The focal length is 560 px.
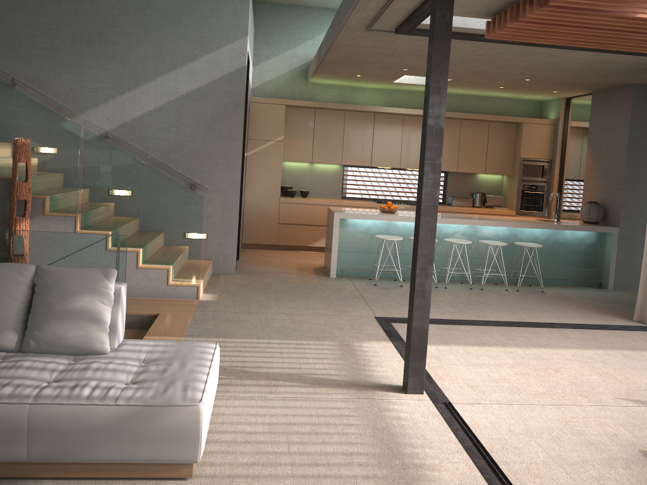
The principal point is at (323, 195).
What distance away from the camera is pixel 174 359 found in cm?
322

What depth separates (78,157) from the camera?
5881 mm

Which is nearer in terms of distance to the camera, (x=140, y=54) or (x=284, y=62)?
(x=140, y=54)

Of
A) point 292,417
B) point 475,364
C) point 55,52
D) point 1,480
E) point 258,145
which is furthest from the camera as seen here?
point 258,145

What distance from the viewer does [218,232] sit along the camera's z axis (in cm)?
741

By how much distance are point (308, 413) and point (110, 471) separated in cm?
125

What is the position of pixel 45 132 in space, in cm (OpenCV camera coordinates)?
(-291, -66, 583)

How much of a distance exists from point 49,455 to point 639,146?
8090 mm

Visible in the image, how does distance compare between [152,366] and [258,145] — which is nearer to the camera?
[152,366]

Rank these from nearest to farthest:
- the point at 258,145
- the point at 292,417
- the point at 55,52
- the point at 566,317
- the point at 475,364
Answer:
the point at 292,417
the point at 475,364
the point at 566,317
the point at 55,52
the point at 258,145

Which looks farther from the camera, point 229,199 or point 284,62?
point 284,62

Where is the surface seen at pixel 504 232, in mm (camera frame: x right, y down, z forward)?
(2592, 522, 7996)

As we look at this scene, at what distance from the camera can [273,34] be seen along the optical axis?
991 centimetres

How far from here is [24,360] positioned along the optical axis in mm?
3029

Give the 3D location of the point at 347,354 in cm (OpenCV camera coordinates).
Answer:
(20, 132, 463)

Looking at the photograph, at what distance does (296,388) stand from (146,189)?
305 cm

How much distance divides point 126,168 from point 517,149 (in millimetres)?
6938

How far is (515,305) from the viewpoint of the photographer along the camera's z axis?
6716mm

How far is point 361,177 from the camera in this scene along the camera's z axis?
34.1ft

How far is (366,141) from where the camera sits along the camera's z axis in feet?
32.2

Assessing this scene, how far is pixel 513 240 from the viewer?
316 inches

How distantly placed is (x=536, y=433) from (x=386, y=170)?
7.23 metres

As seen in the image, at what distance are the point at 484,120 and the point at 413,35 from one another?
15.6 ft
